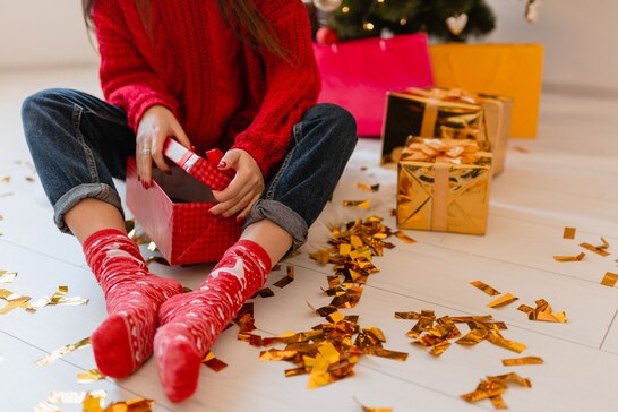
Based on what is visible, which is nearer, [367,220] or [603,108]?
[367,220]

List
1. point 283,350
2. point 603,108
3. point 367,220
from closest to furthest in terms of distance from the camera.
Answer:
point 283,350
point 367,220
point 603,108

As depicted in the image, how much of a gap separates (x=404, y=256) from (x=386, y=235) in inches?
3.1

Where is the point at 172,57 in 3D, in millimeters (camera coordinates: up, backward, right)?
(255, -1121, -234)

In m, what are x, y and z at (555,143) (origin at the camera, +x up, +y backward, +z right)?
(0.16, -1.67, 0.63)

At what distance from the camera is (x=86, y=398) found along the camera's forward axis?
0.71 m

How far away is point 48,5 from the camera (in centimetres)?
258

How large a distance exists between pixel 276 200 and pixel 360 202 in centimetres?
34

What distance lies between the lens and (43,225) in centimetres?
117

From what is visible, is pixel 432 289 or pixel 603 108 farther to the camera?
pixel 603 108

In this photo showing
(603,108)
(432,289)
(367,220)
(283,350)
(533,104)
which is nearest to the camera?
(283,350)

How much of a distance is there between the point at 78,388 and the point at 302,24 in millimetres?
667

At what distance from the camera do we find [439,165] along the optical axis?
1.09 m

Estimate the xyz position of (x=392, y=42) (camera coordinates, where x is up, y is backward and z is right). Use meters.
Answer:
(0.41, -1.63, 0.21)

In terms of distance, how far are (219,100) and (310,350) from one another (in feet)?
1.71

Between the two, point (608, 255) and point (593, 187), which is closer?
point (608, 255)

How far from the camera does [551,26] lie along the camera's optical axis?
2.21m

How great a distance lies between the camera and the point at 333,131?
0.99 metres

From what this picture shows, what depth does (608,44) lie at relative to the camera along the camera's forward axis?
2150mm

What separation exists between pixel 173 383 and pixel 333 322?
0.25 metres

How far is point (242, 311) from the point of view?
883 mm

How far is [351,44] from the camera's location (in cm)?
164

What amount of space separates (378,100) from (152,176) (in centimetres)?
77
